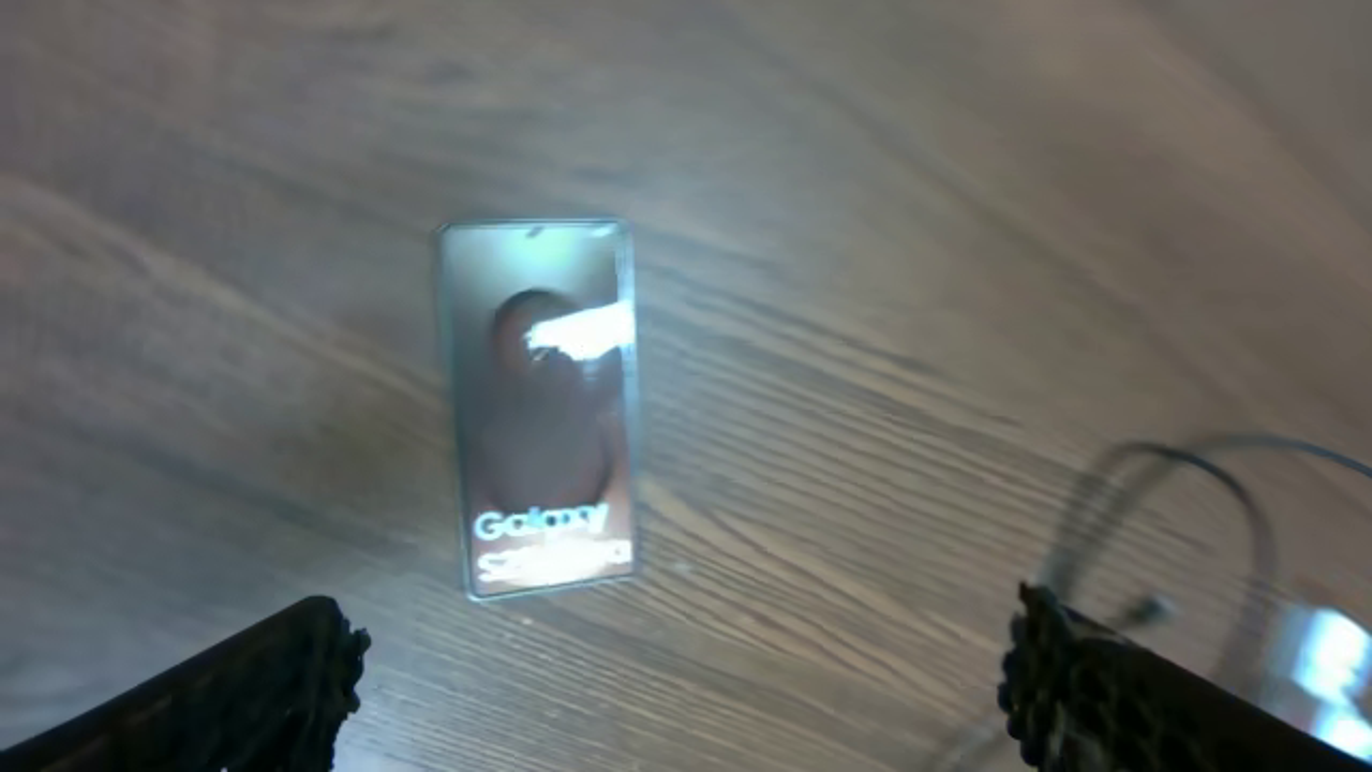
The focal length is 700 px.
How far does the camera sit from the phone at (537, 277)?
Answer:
29.7cm.
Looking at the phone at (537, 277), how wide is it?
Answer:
8.0cm.
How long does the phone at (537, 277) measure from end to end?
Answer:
16.3cm.
